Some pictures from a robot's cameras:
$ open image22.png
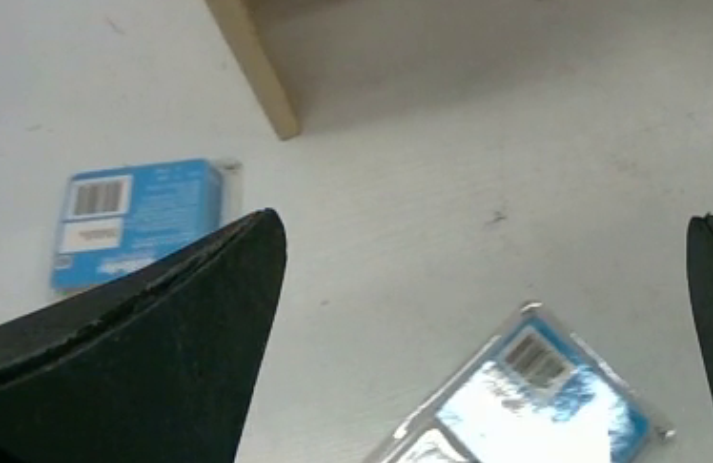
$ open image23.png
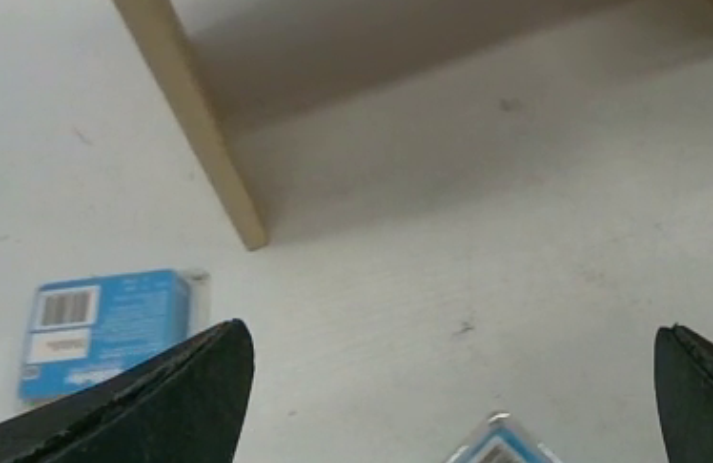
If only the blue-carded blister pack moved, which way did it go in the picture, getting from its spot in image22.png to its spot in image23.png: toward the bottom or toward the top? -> Toward the bottom
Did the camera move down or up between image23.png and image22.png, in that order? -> Down
